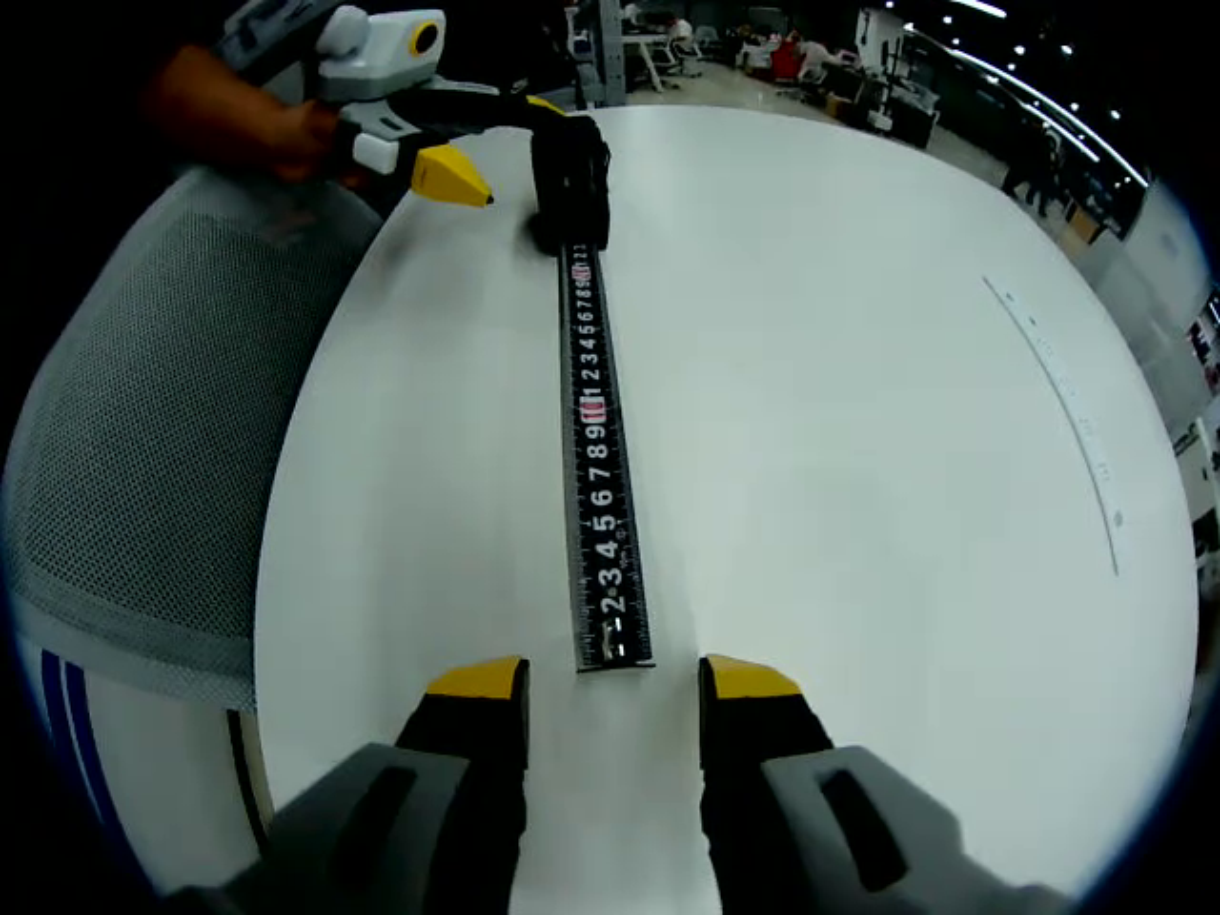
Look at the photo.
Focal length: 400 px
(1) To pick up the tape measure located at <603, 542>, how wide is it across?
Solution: The width across the tape measure located at <603, 542> works out to 0.025 metres.
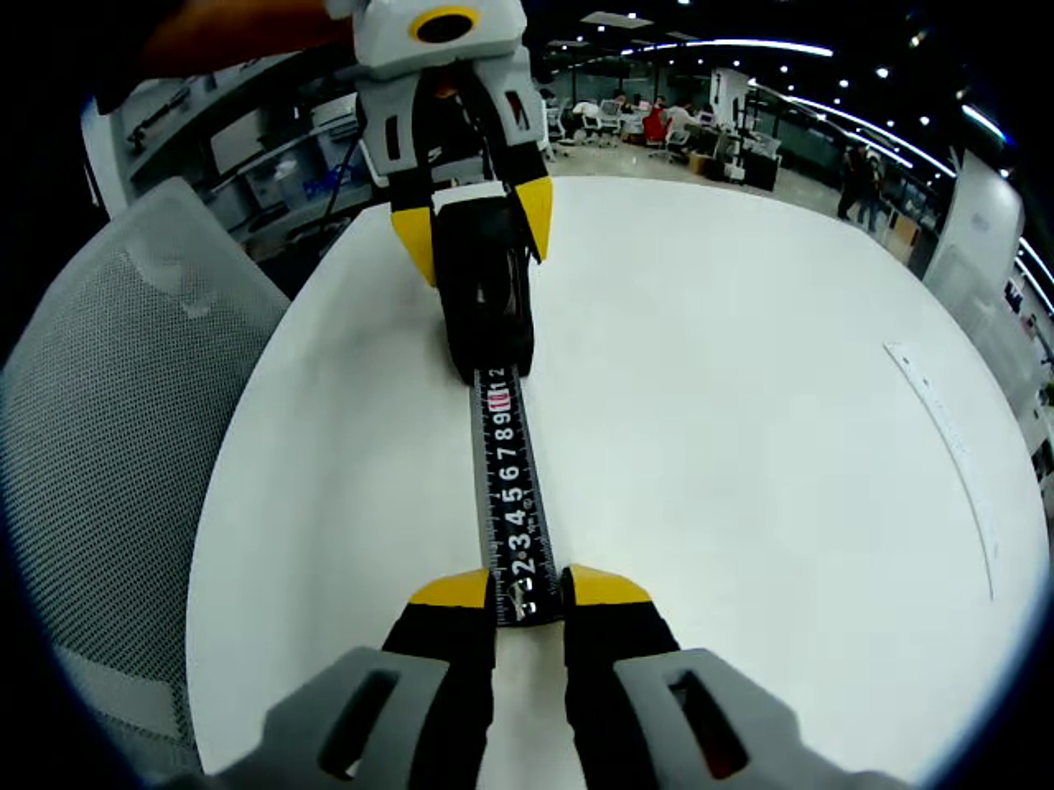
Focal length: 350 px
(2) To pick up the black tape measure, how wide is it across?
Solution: The width across the black tape measure works out to 0.024 metres.
